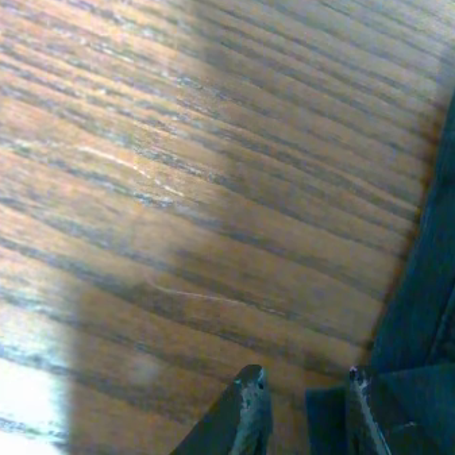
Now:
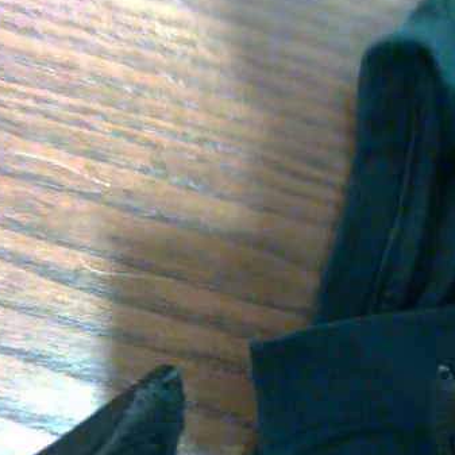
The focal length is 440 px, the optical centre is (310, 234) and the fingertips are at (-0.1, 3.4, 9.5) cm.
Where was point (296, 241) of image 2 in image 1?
[371, 272]
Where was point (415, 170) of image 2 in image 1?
out of view
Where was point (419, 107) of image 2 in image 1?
out of view
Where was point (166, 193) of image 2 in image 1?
[242, 209]
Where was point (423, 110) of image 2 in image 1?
out of view
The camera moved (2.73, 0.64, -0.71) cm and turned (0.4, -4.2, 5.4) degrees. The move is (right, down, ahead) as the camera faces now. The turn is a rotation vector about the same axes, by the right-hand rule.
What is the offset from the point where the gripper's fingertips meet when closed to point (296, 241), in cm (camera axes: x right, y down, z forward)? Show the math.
In image 1: (371, 272)
Lens distortion: small
Without the rotation = (371, 272) rotated by (-0.4, 4.2, -5.4) degrees = (408, 268)
Shift in x = 408 - 296 = 112 px
Pixels from centre = 408 - 310 = 98 px
Depth = (focal length * move right - pixels from centre * move ahead) / shift = (440 * 2.73 - 98 * (-0.71)) / 112 = (1201.2 - (-69.58)) / 112 = 1270.78 / 112 = 11.3 cm
Right of the camera = (x - centre x) * depth / focal length = (296 - 310) * 11.3 / 440 = -0.4 cm
Down from the camera = (y - centre y) * depth / focal length = (241 - 234) * 11.3 / 440 = 0.2 cm
From the fingertips = (right, down, depth) - fingertips = (-0.4, 0.2, 11.3) - (-0.1, 3.4, 9.5) = (-0.3, -3.2, 1.8) cm
Is that point where the fingertips would close? no
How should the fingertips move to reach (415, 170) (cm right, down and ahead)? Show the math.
In image 1: out of view, so can't triangulate
Depth by eye: about 11.2 cm
Right of the camera = (x - centre x) * depth / focal length = (415 - 310) * 11.2 / 440 = 2.7 cm
Down from the camera = (y - centre y) * depth / focal length = (170 - 234) * 11.2 / 440 = -1.6 cm
From the fingertips = (right, down, depth) - fingertips = (2.7, -1.6, 11.2) - (-0.1, 3.4, 9.5) = (2.8, -5.0, 1.7) cm
Is that point where the fingertips would close? no
